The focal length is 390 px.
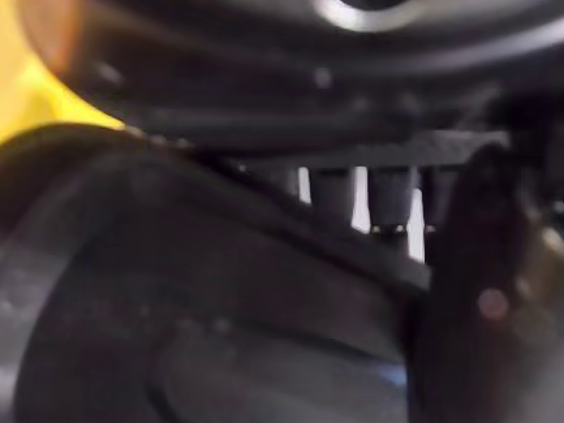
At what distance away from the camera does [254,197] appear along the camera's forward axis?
0.086m

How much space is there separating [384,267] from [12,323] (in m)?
0.085

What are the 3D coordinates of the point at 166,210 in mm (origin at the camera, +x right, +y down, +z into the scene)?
(-25, 0, 91)

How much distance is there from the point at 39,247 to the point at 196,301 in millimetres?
37

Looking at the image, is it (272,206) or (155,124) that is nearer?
(155,124)

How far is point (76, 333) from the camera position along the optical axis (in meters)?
0.095

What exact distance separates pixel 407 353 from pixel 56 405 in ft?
0.266

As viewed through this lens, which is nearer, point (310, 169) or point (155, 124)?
point (155, 124)

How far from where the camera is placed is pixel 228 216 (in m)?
0.088

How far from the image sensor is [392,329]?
0.079 metres

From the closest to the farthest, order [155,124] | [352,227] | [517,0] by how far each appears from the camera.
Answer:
[517,0]
[155,124]
[352,227]

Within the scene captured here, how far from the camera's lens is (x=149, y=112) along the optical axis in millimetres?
62

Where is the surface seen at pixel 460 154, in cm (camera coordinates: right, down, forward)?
(3.2, -1.0, 6.7)

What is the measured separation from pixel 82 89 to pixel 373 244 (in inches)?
2.19

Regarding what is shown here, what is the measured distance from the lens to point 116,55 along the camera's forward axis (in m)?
0.056

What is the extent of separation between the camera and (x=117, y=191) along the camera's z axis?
3.64 inches

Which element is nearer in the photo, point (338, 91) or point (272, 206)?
point (338, 91)

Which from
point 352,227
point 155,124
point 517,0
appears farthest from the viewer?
point 352,227

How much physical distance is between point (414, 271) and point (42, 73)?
0.240m

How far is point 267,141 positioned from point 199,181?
0.027 m

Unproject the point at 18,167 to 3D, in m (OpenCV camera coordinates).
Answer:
(-0.055, -0.009, 0.096)

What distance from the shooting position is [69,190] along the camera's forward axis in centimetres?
9.4

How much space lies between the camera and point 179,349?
0.298 feet
